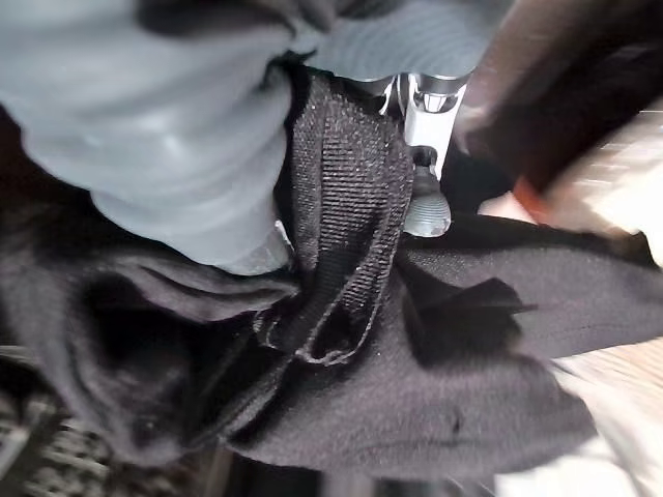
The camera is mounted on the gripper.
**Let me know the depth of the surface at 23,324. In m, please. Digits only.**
0.067

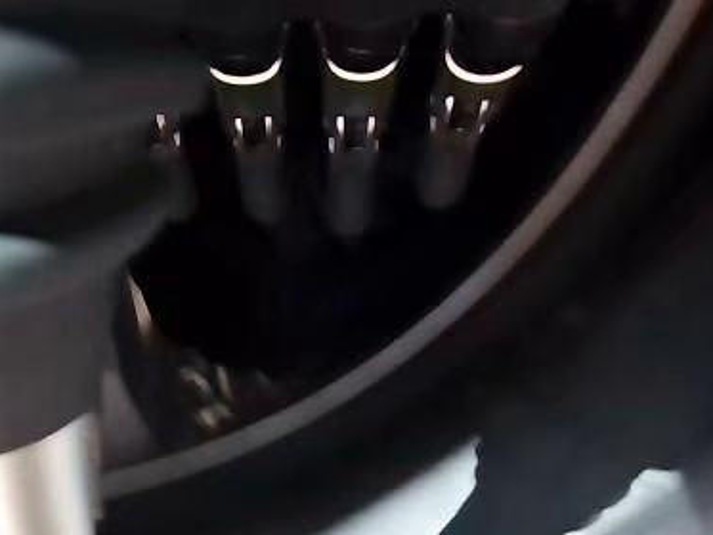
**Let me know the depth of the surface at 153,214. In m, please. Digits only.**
0.061

